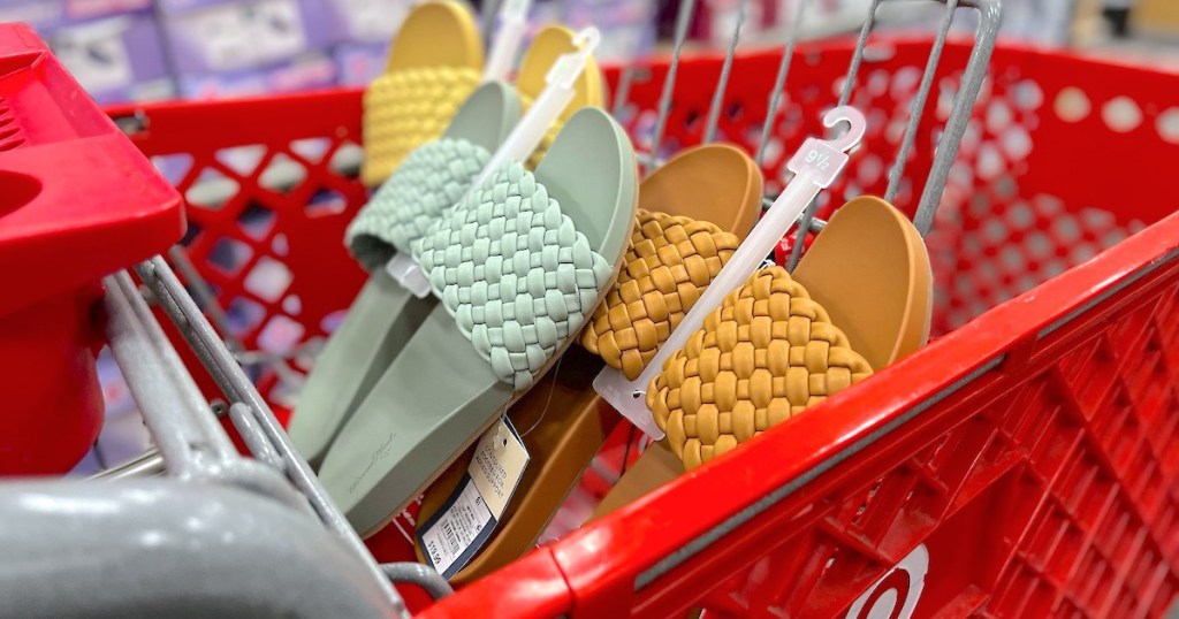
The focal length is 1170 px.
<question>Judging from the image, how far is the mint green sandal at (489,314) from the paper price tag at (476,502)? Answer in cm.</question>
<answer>10.5 cm.</answer>
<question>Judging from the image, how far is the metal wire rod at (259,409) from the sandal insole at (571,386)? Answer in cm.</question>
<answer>18.5 cm.</answer>
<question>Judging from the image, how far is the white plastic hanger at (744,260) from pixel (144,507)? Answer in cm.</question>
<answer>31.6 cm.</answer>
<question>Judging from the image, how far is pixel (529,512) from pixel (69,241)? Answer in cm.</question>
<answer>26.4 cm.</answer>
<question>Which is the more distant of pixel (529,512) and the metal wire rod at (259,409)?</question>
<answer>Pixel (529,512).</answer>
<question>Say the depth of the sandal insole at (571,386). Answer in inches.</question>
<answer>23.8 in.</answer>
